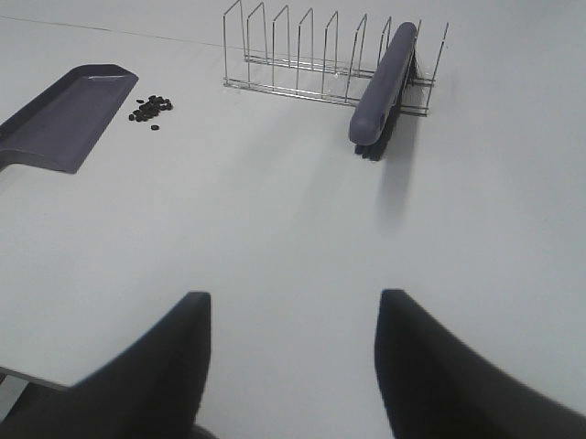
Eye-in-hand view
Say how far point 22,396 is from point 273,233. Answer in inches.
around 10.0 inches
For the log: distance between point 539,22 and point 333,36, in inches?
around 14.9 inches
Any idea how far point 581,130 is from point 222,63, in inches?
around 20.4 inches
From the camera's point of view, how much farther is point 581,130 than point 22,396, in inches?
around 9.3 inches
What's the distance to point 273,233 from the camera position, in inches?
around 18.6 inches
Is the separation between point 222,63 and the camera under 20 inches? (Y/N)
N
